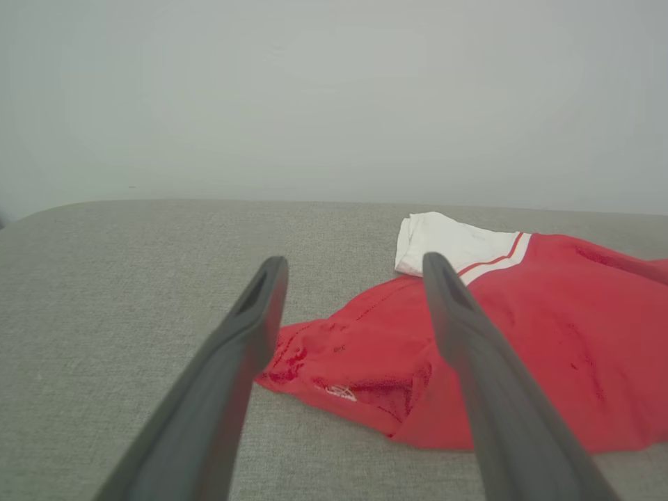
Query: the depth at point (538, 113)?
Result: 53.1 cm.
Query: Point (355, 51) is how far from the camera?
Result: 49.2 cm.
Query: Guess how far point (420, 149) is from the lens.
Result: 57.7 cm.
